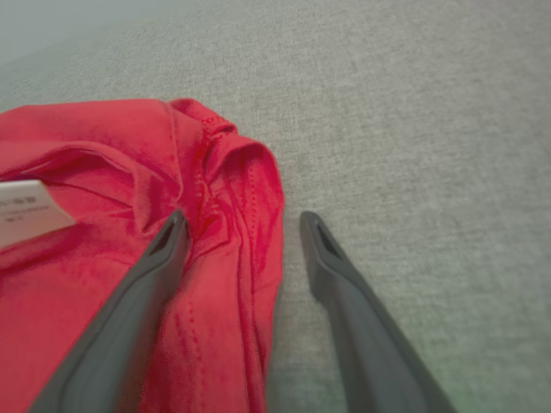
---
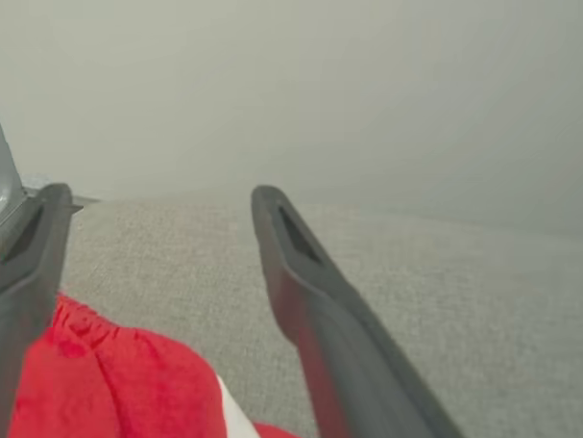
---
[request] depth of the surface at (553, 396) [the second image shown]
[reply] 21.7 cm or so.
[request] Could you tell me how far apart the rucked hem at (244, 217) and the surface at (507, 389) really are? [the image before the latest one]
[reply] Looks like 8.5 cm.
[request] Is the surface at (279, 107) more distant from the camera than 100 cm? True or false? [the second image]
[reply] false
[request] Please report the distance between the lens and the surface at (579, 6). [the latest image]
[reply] It's 44.5 cm away.
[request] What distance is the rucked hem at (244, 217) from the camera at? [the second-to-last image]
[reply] Somewhere near 10.3 cm.
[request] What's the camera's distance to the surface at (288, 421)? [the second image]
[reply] Roughly 19.7 cm.
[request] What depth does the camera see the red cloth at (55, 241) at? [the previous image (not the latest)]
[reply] 10.4 cm, roughly.
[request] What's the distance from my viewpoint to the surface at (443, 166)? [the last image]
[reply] About 56.8 cm.
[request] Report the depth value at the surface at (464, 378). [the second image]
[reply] That's 22.0 cm.
